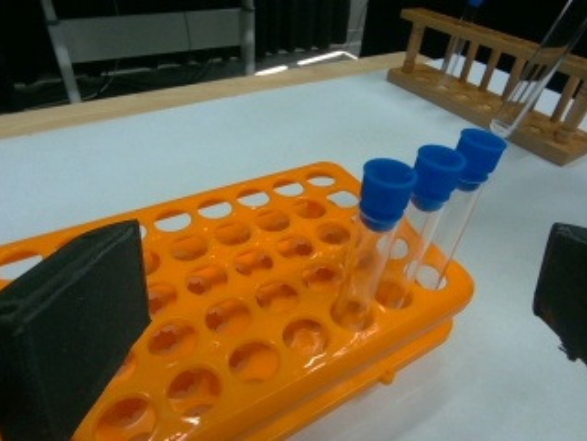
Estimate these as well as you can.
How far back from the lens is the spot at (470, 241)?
28.0 cm
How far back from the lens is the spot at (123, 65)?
199.4 cm
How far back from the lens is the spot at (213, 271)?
17.9 cm
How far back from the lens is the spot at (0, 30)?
168.7 cm
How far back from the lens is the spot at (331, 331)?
15.7 cm
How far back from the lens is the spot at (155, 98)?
47.5 cm
